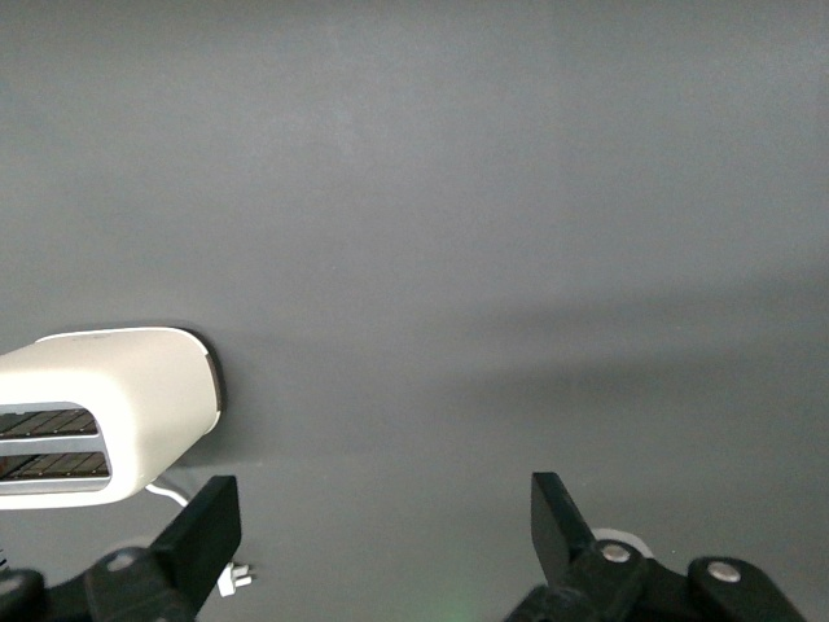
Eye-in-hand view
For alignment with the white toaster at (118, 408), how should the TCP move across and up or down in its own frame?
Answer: left by 24.7 centimetres / down by 4.0 centimetres
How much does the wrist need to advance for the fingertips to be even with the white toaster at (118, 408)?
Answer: around 26.0 centimetres
